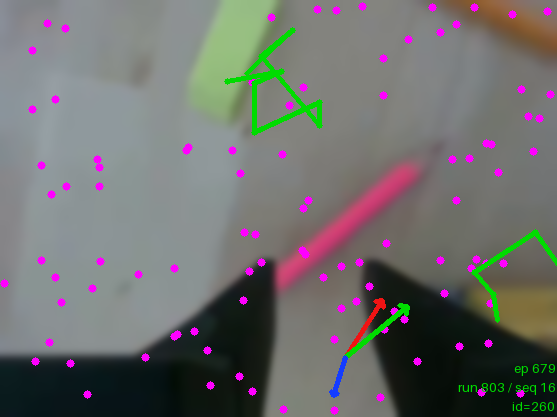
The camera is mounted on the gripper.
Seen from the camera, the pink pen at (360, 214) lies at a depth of 5.4 inches.
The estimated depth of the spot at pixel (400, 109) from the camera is 5.3 inches.
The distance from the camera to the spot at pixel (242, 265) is 6.0 inches.
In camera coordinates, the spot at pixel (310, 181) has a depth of 5.6 inches.
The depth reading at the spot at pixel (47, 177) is 6.6 inches.
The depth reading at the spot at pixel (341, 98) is 5.4 inches.
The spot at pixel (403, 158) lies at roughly 5.3 inches from the camera.
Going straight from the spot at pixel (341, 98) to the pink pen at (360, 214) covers 1.7 inches.
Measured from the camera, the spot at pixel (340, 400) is 5.8 inches away.
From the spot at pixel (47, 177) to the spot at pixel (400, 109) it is 5.9 inches.
